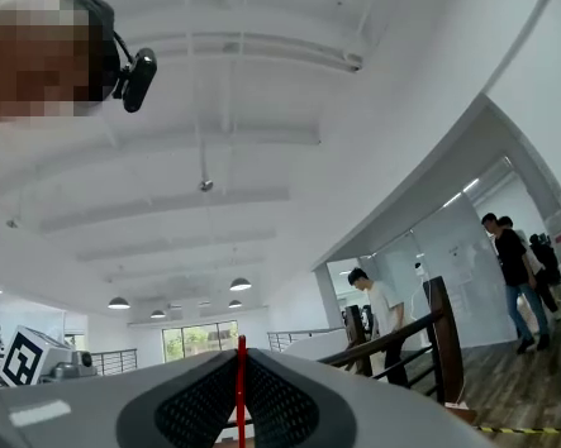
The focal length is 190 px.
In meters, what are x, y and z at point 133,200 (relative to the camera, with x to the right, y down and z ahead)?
(-2.751, -0.550, 3.024)

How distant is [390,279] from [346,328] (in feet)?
7.956

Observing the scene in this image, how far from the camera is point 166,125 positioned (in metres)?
2.176

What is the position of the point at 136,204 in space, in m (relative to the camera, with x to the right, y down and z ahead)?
(-2.765, -0.483, 3.110)

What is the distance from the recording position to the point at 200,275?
6210mm

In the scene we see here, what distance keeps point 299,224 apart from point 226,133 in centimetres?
226.7

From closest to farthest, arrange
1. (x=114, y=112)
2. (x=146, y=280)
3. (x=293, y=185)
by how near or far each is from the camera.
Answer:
(x=114, y=112) < (x=293, y=185) < (x=146, y=280)

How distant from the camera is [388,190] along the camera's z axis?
6.376ft

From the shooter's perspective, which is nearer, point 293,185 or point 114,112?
point 114,112

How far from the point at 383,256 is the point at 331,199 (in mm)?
2752

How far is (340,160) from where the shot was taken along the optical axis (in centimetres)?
265.8

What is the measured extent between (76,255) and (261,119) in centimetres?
570.1

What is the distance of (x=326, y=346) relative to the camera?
2408mm

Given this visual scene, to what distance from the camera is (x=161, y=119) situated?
6.811ft

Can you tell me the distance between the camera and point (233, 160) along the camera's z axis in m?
3.092

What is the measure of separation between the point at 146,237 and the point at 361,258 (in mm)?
5514

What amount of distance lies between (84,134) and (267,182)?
10.396ft

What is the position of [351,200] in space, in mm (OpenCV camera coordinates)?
(918, -313, 2508)

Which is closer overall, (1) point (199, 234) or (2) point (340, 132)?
(2) point (340, 132)

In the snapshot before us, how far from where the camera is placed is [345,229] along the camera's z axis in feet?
8.705

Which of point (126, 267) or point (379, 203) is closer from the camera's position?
point (379, 203)

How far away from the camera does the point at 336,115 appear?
2.567 m

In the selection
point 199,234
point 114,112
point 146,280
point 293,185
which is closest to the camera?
point 114,112
